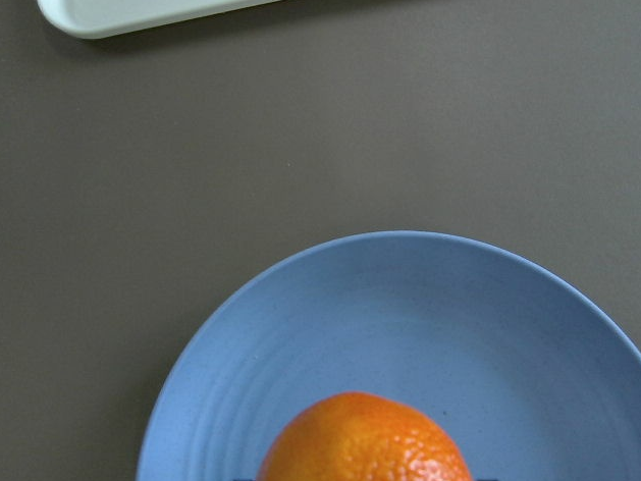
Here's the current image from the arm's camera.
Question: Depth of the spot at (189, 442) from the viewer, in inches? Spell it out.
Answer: Eight inches.

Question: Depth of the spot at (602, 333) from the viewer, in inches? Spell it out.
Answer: Eight inches.

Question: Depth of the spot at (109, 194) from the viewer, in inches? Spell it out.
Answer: Ten inches.

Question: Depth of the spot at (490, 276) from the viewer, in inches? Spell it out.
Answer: Eight inches.

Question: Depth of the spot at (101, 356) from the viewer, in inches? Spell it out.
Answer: Nine inches.

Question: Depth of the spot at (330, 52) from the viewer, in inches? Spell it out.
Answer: Ten inches.

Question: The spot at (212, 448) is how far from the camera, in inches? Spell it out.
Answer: Eight inches.

